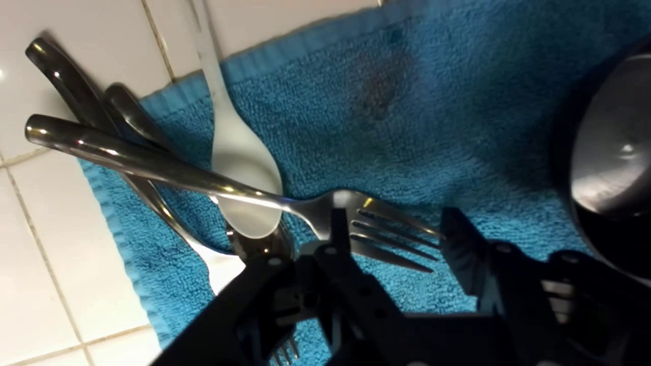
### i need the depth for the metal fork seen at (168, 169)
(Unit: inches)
Somewhere near 6.8 inches.

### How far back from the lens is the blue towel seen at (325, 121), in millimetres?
It's 177 millimetres away.

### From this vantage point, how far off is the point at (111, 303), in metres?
The point at (111, 303) sits about 0.209 metres away.

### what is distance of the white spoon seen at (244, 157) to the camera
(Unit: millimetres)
Depth: 177 millimetres.

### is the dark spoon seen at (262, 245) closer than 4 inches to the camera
no

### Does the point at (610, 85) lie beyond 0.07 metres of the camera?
yes

